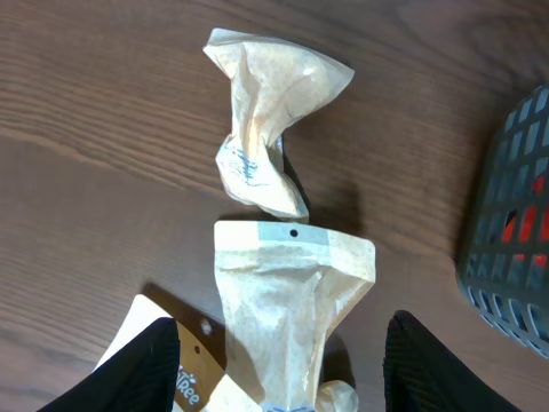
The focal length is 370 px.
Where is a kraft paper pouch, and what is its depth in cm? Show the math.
Position in the image: (287, 79)
Endpoints: (235, 198), (284, 41)
Apparent size = √((284 − 235)² + (198 − 41)²) = 164 px
True size ≈ 15.7 cm
Distance from the camera = focal length × true size ÷ apparent size = 370 × 15.7 ÷ 164 = 35.4 cm
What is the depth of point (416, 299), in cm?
36.9
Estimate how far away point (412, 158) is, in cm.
38.3
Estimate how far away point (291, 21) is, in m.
0.40
